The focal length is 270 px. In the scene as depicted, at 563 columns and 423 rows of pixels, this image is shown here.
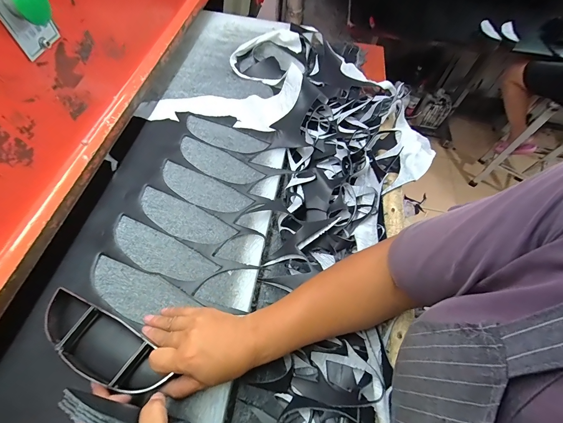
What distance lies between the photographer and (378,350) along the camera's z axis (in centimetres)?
36.5

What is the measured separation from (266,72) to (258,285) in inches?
19.51

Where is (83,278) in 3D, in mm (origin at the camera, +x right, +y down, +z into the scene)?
(-285, 96, 390)

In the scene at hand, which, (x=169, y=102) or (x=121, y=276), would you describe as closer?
(x=121, y=276)

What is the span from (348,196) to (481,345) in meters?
0.340

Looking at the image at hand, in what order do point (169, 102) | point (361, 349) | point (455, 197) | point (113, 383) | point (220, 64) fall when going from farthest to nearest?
point (455, 197) > point (220, 64) > point (169, 102) > point (361, 349) > point (113, 383)

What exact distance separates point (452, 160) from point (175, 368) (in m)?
2.073

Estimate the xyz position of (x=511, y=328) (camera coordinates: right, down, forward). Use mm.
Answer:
(146, 74, 172)

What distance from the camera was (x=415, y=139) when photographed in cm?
52.9

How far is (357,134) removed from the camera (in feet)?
1.866

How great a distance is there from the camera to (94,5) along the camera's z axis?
397 mm

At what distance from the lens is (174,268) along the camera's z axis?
0.406 metres

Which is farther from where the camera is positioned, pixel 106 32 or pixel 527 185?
pixel 106 32

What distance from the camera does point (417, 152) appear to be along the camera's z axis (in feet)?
1.666

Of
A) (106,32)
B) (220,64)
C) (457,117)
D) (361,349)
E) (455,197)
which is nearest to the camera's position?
(361,349)

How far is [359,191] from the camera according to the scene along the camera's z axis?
19.93 inches

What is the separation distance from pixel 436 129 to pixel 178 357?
7.594 ft

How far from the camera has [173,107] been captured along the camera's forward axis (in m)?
0.570

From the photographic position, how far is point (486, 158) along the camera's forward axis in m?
1.870

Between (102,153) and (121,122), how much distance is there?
67 mm

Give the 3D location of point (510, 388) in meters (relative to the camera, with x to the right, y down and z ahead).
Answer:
(0.139, 0.107, 0.163)

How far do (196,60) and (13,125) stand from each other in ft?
1.480

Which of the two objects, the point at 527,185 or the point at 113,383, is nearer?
the point at 527,185
